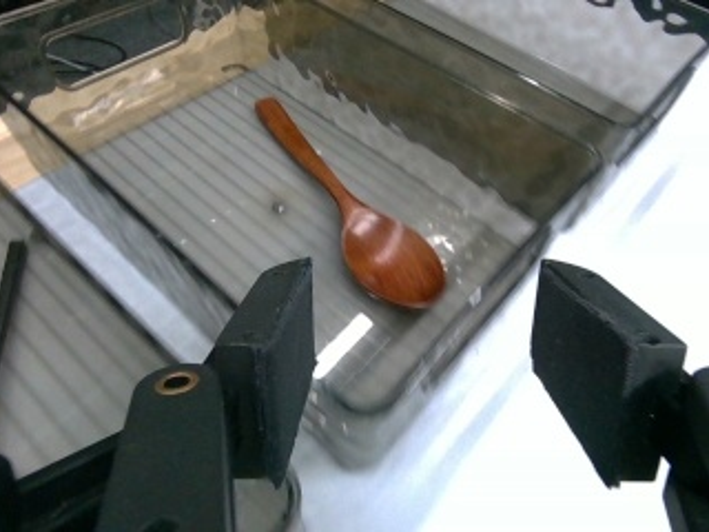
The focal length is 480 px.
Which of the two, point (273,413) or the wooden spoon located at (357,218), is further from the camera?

wooden spoon located at (357,218)

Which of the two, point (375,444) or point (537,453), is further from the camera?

point (537,453)

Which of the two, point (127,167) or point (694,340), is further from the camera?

point (127,167)

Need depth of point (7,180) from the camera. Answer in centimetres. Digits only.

27.2

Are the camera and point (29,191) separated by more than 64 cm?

No

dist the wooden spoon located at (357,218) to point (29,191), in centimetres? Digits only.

18.1

